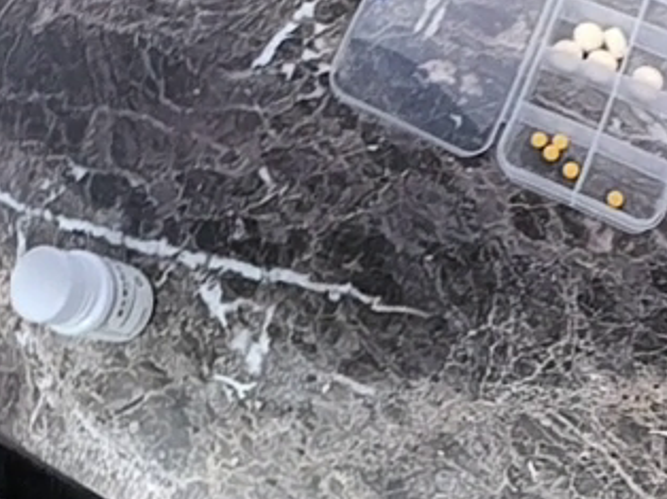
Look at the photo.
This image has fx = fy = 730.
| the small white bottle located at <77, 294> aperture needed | 3.3 centimetres. |
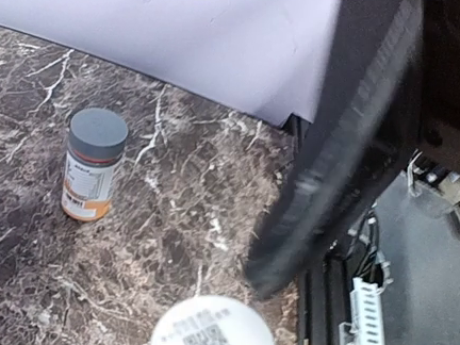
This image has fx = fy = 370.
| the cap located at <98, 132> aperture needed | 4.9 centimetres. |
